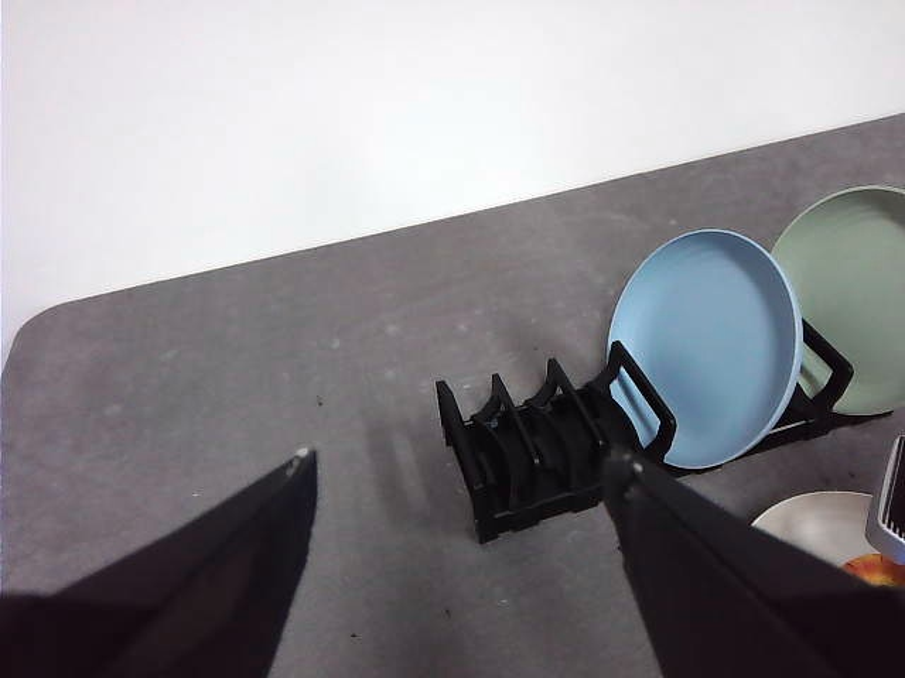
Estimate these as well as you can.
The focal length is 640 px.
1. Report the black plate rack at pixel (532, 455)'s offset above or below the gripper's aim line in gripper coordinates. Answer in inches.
Down: 7 inches
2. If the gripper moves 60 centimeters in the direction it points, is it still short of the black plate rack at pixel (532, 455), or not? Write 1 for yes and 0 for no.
0
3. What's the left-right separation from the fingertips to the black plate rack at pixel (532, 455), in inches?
Right: 2 inches
